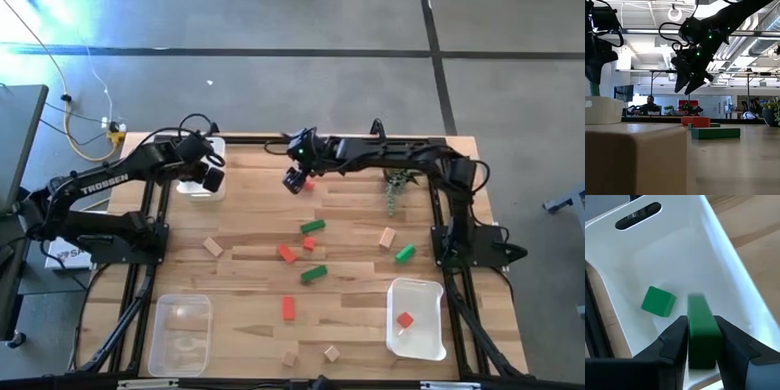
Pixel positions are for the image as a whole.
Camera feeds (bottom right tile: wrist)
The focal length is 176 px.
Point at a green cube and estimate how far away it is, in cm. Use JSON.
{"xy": [659, 300], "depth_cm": 21.5}
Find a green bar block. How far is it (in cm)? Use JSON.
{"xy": [701, 322], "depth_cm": 8.8}
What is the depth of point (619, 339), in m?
0.241
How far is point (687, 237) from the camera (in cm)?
25.1
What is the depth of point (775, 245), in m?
0.237
